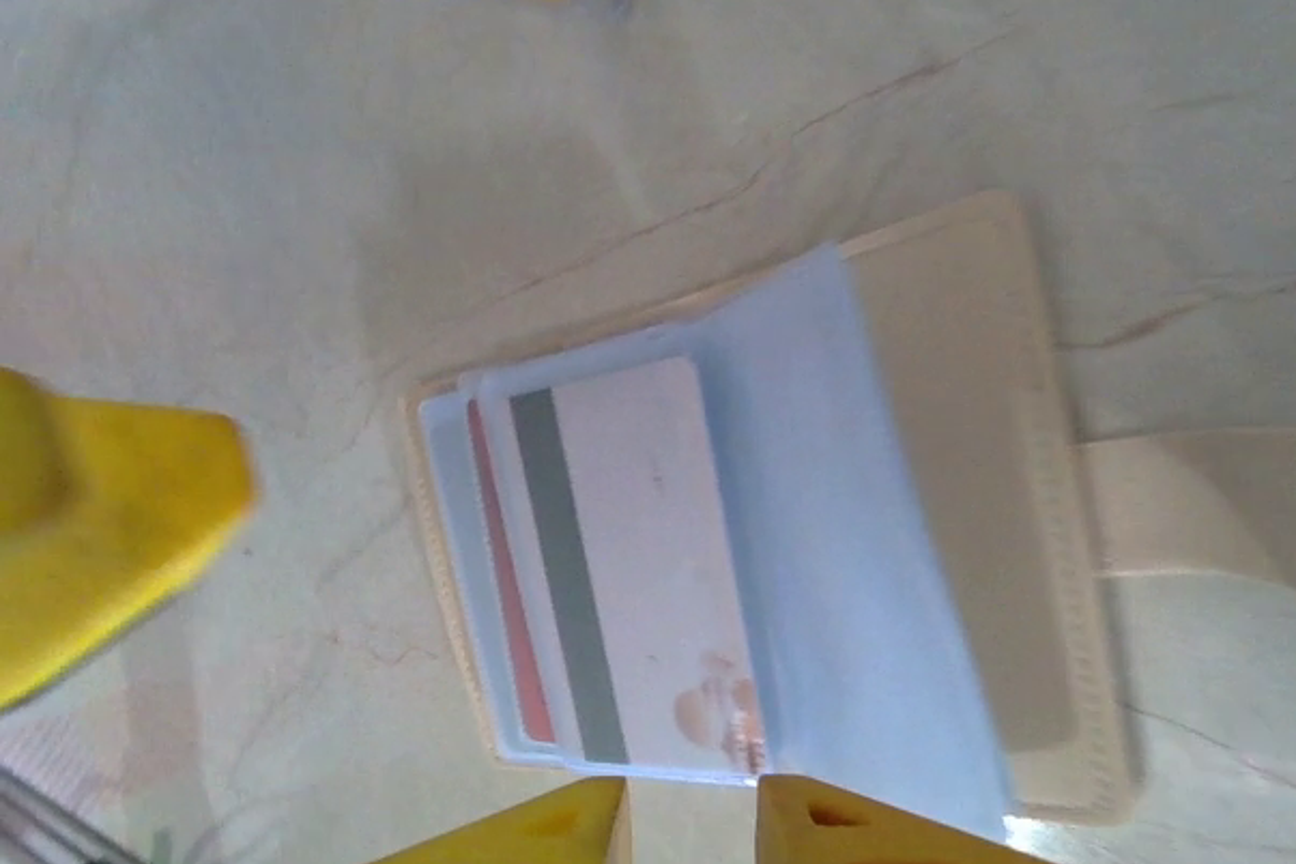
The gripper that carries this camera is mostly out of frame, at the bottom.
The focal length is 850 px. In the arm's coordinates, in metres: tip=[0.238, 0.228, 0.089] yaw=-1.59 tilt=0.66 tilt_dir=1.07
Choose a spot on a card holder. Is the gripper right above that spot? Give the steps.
Card holder: at (968, 525)
Where the gripper would land: (928, 633)
Gap right in the image ≈ 0.006 m
Gap up in the image ≈ 0.020 m
Image right, in the arm's axes = (cos(yaw), sin(yaw)) = (cos(-1.59), sin(-1.59)) = (-0.019, -1.000)
Image up, in the arm's axes = (-sin(yaw), cos(yaw)) = (1.000, -0.019)
Move = gap right × image right + gap up × image up = 0.006 × (-0.019, -1.000) + 0.020 × (1.000, -0.019) = (0.020, -0.006) m
Goal = tip + move = (0.238, 0.228) + (0.020, -0.006) = (0.258, 0.222) m
Length of the move = √(0.020² + (-0.006)²) = 0.021 m
Lined up (within 0.02 m)? 0.021 ≥ 0.02, so no
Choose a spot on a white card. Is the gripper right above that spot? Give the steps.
White card: at (643, 549)
Where the gripper would land: (928, 633)
Gap right in the image ≈ -0.058 m
Gap up in the image ≈ 0.011 m
Image right, in the arm's axes = (cos(yaw), sin(yaw)) = (cos(-1.59), sin(-1.59)) = (-0.019, -1.000)
Image up, in the arm's axes = (-sin(yaw), cos(yaw)) = (1.000, -0.019)
Move = gap right × image right + gap up × image up = -0.058 × (-0.019, -1.000) + 0.011 × (1.000, -0.019) = (0.012, 0.058) m
Goal = tip + move = (0.238, 0.228) + (0.012, 0.058) = (0.250, 0.286) m
Length of the move = √(0.012² + 0.058²) = 0.059 m
Lined up (within 0.02 m)? 0.059 ≥ 0.02, so no
